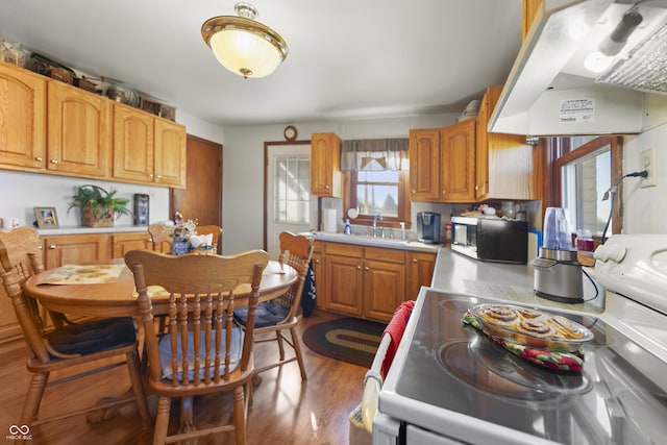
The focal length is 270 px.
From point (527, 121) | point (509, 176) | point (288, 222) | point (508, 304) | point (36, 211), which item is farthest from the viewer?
point (288, 222)

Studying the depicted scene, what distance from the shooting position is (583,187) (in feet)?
5.37

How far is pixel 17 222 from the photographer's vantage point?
89.7 inches

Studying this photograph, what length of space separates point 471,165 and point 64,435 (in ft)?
10.7

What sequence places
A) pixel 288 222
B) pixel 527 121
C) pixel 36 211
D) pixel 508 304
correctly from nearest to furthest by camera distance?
pixel 508 304 → pixel 527 121 → pixel 36 211 → pixel 288 222

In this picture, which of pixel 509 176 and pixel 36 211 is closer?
pixel 509 176

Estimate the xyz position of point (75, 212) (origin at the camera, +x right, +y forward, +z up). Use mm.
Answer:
(-2563, 2707, 104)

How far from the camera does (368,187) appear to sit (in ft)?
11.9

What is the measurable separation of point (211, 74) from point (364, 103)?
1.61 meters

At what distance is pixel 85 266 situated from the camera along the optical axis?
1.69 metres

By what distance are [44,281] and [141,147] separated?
2078mm

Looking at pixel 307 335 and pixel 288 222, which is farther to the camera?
pixel 288 222

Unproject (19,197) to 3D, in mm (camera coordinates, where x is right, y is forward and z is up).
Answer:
(-2681, 2324, 213)

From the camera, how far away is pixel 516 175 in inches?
77.0

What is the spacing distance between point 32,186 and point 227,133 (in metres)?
2.40

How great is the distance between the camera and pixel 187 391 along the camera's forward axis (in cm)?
109

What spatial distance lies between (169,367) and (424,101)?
3.18m

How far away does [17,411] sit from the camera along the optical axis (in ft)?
4.85

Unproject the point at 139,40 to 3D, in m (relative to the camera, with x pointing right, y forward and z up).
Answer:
(-1.49, 2.09, 1.40)

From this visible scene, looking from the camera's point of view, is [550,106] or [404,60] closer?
[550,106]

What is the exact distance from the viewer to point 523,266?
1.81 m

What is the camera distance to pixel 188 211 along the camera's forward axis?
3.81 meters

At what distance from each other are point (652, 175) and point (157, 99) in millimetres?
4163
